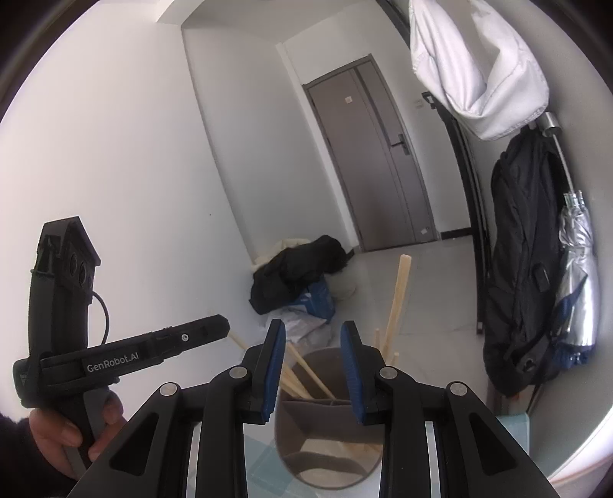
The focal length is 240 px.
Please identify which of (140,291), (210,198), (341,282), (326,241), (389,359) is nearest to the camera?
(389,359)

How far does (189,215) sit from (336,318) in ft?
3.393

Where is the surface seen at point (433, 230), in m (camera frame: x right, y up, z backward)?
(1.188, 0.350, -2.117)

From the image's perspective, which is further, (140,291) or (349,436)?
(140,291)

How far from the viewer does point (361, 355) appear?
0.297 ft

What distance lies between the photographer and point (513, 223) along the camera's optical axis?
21.7cm

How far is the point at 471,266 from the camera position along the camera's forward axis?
1389 millimetres

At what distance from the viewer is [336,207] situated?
2391 mm

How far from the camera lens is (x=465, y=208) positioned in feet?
6.077

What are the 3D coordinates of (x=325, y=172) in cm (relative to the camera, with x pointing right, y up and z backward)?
(12.1, 96.7, -230.3)

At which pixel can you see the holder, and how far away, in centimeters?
[307,433], 19.3 centimeters

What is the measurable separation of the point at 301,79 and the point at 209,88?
53.63 inches

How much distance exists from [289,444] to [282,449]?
0.010 meters

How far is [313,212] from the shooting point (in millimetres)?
1997

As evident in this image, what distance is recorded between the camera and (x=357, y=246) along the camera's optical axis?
2569mm

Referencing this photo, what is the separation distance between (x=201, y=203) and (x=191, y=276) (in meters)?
0.377

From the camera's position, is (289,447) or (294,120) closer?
(289,447)

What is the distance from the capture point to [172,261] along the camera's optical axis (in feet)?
3.055
